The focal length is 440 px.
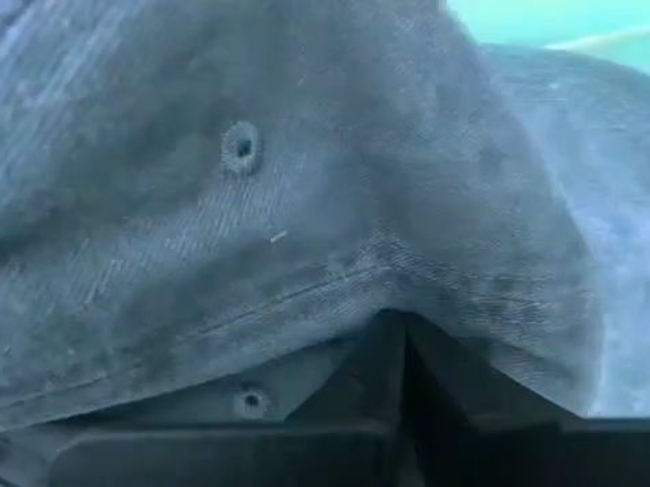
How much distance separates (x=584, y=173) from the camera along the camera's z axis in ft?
0.351

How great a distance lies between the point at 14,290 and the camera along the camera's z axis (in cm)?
9.8

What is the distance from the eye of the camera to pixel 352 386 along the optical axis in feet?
0.220

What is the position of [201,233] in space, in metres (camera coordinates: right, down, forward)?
(-0.027, -0.002, 0.097)

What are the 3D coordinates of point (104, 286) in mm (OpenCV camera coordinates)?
(-48, 9, 98)

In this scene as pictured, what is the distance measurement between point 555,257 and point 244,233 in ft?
0.222

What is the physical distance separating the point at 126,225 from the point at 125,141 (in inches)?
0.72

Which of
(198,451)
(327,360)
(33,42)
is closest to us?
(198,451)

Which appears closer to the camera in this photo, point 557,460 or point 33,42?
point 557,460

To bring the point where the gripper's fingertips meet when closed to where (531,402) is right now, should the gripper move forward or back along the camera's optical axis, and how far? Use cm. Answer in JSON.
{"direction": "back", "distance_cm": 4.9}

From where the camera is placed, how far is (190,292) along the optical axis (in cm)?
10.0

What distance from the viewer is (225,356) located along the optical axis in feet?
0.339

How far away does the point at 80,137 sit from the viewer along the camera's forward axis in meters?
0.089

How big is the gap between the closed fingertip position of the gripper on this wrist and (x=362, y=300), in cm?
1.3

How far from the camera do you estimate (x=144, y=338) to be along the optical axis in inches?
4.02

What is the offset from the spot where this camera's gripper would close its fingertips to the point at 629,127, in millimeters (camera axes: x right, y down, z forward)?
(62, -50, 0)

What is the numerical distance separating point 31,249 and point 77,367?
2.8cm

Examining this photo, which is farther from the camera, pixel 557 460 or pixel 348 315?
pixel 348 315

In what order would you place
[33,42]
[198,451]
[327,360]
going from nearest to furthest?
[198,451] < [33,42] < [327,360]

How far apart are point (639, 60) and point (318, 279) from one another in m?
0.124

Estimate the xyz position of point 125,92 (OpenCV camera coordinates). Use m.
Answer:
(-0.039, -0.029, 0.087)

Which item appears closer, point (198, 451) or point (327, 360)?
point (198, 451)

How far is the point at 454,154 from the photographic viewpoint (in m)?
0.087

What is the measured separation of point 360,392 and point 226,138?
0.060m

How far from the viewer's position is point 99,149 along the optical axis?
0.091 m

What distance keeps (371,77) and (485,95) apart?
0.023m

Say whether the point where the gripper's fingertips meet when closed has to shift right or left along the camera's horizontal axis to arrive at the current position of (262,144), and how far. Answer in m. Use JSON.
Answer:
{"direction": "left", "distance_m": 0.030}
